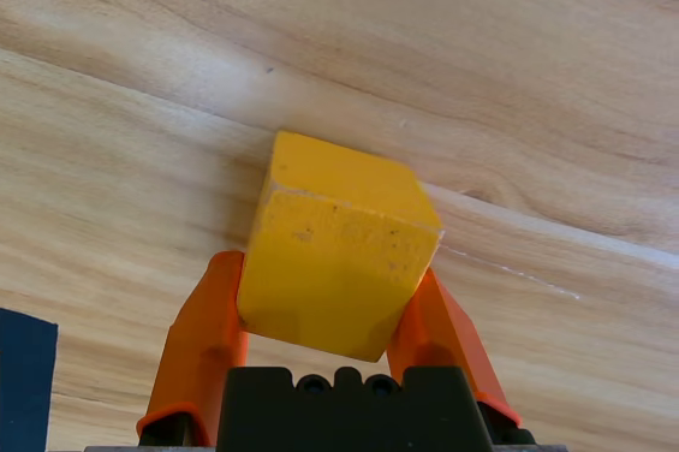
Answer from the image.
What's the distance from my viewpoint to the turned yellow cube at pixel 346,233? The camera is 10.5cm from the turned yellow cube at pixel 346,233.
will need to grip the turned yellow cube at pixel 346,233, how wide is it Approximately 4.1cm.
